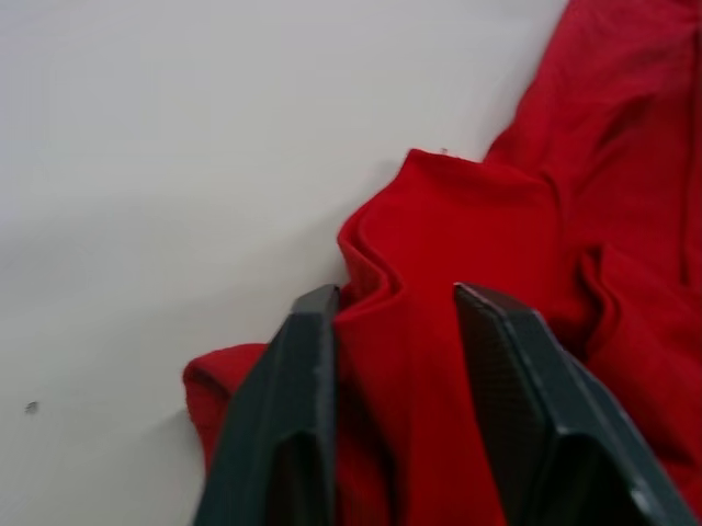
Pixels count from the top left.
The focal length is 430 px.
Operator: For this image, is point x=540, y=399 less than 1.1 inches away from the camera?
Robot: no
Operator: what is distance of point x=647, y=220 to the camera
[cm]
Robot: 17.8 centimetres
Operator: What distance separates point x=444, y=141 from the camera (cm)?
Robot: 16.5 centimetres
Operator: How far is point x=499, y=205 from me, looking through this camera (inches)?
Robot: 6.4 inches
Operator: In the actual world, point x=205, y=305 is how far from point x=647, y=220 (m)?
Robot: 0.176 metres
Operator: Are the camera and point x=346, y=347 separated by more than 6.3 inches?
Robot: no
